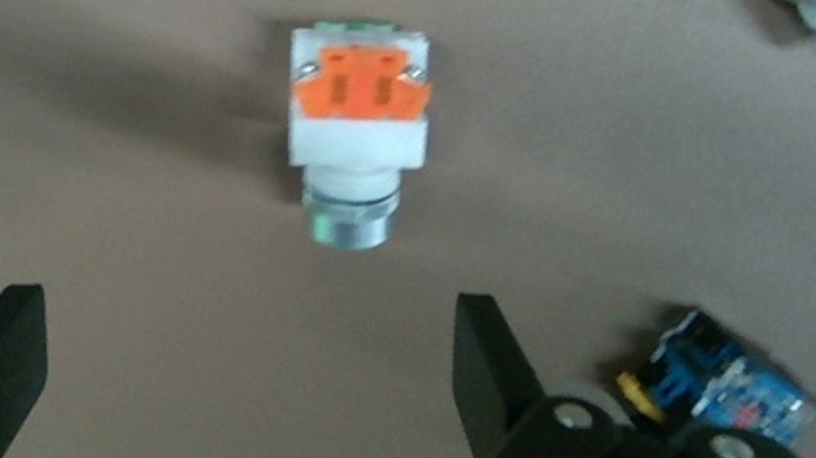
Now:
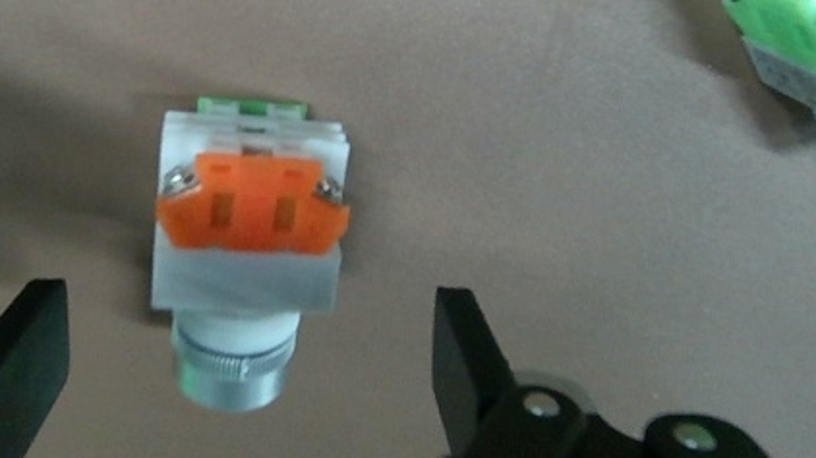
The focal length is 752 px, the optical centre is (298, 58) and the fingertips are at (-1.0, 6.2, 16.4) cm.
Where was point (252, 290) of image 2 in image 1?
[362, 150]
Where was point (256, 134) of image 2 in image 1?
[359, 38]
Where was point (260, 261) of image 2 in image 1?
[367, 127]
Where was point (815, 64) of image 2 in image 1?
out of view
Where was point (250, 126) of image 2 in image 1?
[354, 35]
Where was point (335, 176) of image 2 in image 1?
[419, 63]
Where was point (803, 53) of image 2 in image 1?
out of view
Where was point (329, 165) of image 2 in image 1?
[414, 54]
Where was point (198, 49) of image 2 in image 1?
out of view
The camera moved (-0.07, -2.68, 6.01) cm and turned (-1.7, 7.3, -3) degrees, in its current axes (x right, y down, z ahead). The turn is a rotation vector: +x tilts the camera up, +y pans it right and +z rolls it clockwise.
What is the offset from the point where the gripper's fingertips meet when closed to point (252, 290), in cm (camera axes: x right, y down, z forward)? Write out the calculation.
Same point in image 1: (362, 150)
Lens distortion: small
With the camera's turn undone = (362, 150) rotated by (1.7, -7.3, 3) degrees = (262, 128)
Shift in y = 128 − 290 = -162 px
Pixels from centre = 128 − 58 = 70 px
Depth = (focal length × move down − pixels from centre × move ahead) / shift = (752 × (-2.68) − 70 × 6.01) / (-162) = (-2015.36 − 420.7) / (-162) = -2436.06 / (-162) = 15.0 cm
Right of the camera = (x − centre x) × depth / focal length = (252 − 298) × 15.0 / 752 = -0.9 cm
Down from the camera = (y − centre y) × depth / focal length = (290 − 58) × 15.0 / 752 = 4.6 cm
Offset = (right, down, depth) − fingertips = (-0.9, 4.6, 15.0) − (-1.0, 6.2, 16.4) = (0.1, -1.6, -1.4) cm
Between the fingers? maybe
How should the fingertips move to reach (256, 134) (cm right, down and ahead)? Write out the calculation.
Same point in image 1: (359, 38)
Lens distortion: small
With the camera's turn undone = (359, 38) rotated by (1.7, -7.3, 3) degrees = (265, 16)
Shift in y = 16 − 134 = -118 px
Pixels from centre = 16 − 58 = -42 px
Depth = (focal length × move down − pixels from centre × move ahead) / shift = (752 × (-2.68) − (-42) × 6.01) / (-118) = (-2015.36 − (-252.42)) / (-118) = -1762.94 / (-118) = 14.9 cm
Right of the camera = (x − centre x) × depth / focal length = (256 − 298) × 14.9 / 752 = -0.8 cm
Down from the camera = (y − centre y) × depth / focal length = (134 − 58) × 14.9 / 752 = 1.5 cm
Offset = (right, down, depth) − fingertips = (-0.8, 1.5, 14.9) − (-1.0, 6.2, 16.4) = (0.2, -4.7, -1.5) cm
Between the fingers? no
